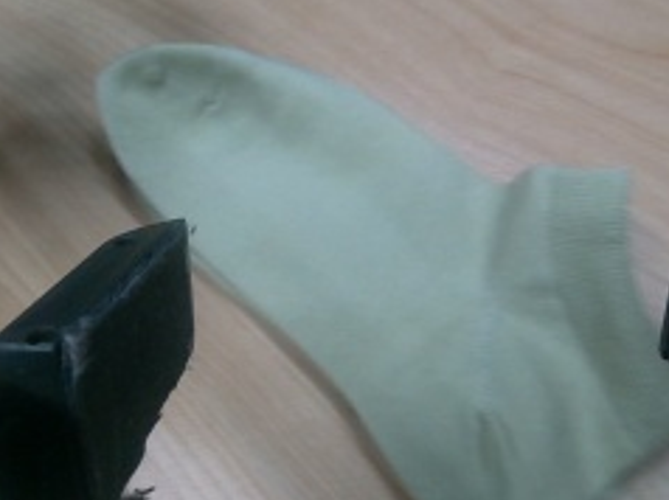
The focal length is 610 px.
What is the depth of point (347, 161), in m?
0.195
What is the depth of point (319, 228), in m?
0.193
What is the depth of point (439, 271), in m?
0.180
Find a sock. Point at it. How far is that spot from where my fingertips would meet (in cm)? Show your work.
Where the fingertips would meet: at (415, 265), depth ≈ 11.2 cm
Sock: at (378, 242), depth ≈ 18.7 cm
Forward = object depth - fingertip depth = 18.7 - 11.2 = 7.5 cm
Right of the fingertips ≈ -0.6 cm
Down from the fingertips ≈ -0.2 cm
Distance = √(forward² + right² + down²) = √(7.5² + (-0.6)² + (-0.2)²) = 7.5 cm
